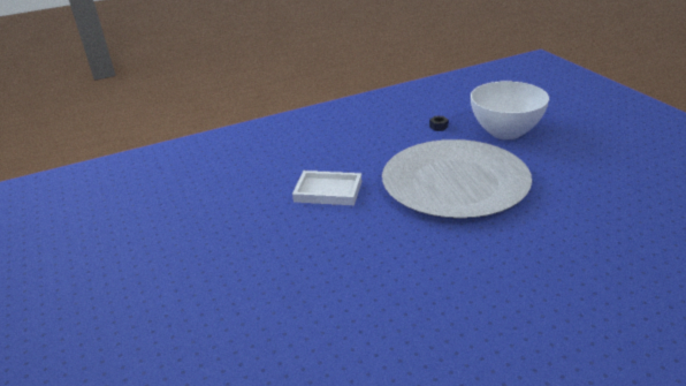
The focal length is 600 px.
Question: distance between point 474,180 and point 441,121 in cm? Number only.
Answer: 21.7

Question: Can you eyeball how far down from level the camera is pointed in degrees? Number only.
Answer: 33

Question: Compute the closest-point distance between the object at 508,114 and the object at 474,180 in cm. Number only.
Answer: 3.3

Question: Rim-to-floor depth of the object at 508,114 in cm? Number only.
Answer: 6.8

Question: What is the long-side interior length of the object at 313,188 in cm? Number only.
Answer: 8.9

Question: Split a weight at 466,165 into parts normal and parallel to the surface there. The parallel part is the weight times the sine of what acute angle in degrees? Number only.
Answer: 2

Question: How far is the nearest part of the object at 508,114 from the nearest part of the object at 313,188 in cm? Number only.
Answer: 25.1

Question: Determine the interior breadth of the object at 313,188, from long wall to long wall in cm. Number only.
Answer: 6.1

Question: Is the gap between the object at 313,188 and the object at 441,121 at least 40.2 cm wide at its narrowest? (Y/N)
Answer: N

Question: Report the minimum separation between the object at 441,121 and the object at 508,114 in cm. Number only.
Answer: 5.4

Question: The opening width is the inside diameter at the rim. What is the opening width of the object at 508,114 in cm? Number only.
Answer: 13.6

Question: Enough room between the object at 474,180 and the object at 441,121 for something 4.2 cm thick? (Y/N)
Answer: Y

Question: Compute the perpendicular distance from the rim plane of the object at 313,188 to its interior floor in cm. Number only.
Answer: 1.0

